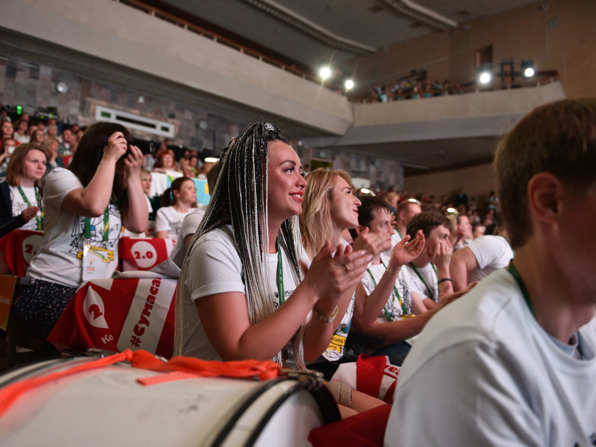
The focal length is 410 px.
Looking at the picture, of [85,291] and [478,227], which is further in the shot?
[478,227]

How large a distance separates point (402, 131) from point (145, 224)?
44.4 feet

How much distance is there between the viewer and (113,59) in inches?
361

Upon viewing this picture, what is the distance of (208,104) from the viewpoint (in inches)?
474

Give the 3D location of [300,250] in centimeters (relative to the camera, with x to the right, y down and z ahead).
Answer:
(1, 11, 166)

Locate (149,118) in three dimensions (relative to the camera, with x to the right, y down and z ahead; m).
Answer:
(-4.18, -2.96, 11.30)

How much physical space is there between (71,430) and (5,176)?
344 cm

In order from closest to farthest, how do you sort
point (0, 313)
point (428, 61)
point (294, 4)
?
1. point (0, 313)
2. point (294, 4)
3. point (428, 61)

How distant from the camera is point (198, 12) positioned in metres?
13.8

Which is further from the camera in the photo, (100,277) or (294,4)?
(294,4)

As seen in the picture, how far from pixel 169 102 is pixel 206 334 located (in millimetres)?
11702

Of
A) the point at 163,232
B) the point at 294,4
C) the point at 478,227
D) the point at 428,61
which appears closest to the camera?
the point at 163,232

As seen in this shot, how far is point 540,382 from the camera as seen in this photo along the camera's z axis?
650mm

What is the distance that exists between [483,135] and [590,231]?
48.1 feet

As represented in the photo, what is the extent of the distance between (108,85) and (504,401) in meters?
11.9

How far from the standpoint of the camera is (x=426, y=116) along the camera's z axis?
14.4 metres

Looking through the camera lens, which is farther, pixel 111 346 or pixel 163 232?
pixel 163 232

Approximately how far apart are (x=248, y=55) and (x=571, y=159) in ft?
42.0

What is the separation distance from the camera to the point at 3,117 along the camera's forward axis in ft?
22.6

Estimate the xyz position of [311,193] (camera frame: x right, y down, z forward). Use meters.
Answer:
(0.07, -0.16, 2.19)

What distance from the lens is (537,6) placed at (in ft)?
48.0

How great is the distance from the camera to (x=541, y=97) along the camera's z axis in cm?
1328

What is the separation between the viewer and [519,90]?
13555 mm
